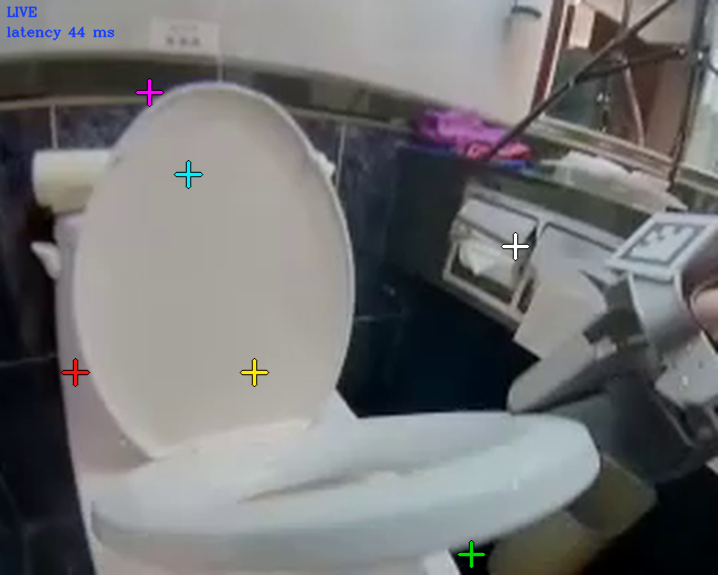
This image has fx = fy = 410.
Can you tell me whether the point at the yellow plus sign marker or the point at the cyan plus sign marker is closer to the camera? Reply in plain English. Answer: Going with the point at the cyan plus sign marker.
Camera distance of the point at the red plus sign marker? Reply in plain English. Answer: It's roughly 472mm from the lens.
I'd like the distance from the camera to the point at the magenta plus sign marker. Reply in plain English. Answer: It's roughly 564mm from the lens.
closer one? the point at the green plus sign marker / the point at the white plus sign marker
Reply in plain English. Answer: The point at the white plus sign marker is closest.
